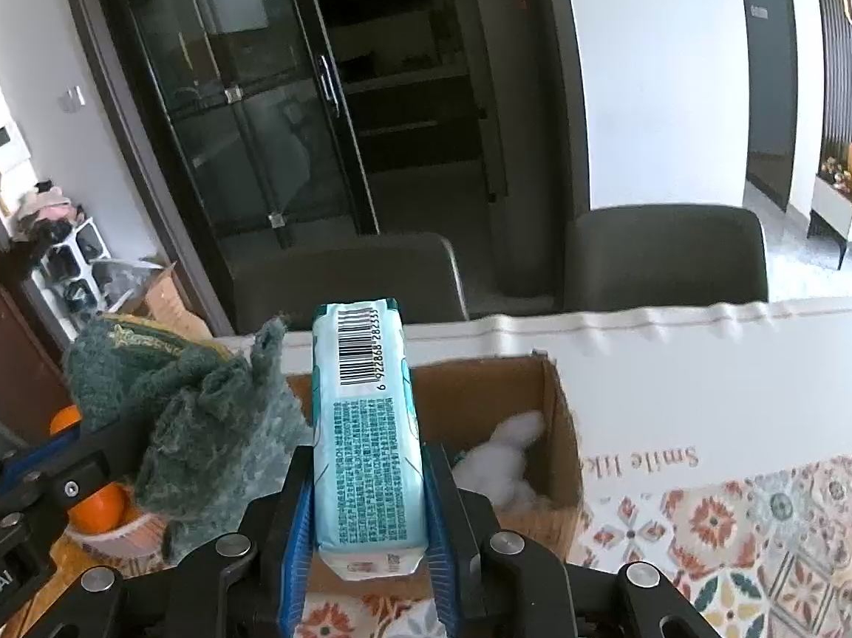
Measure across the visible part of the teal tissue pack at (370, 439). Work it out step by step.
Real size: about 2.5 cm
Edges: (314, 443), (418, 436)
Size in pixels = sqrt((418 - 314)^2 + (443 - 436)^2) = 104 px
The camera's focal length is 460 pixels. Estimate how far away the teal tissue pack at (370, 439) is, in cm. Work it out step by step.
Depth = focal length * real size / size in pixels = 460 * 2.5 / 104 = 11.1 cm
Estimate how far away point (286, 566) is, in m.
0.074
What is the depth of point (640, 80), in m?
0.982
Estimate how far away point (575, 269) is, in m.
0.620
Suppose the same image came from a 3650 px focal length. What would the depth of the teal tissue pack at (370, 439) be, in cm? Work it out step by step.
Depth = focal length * real size / size in pixels = 3650 * 2.5 / 104 = 87.7 cm
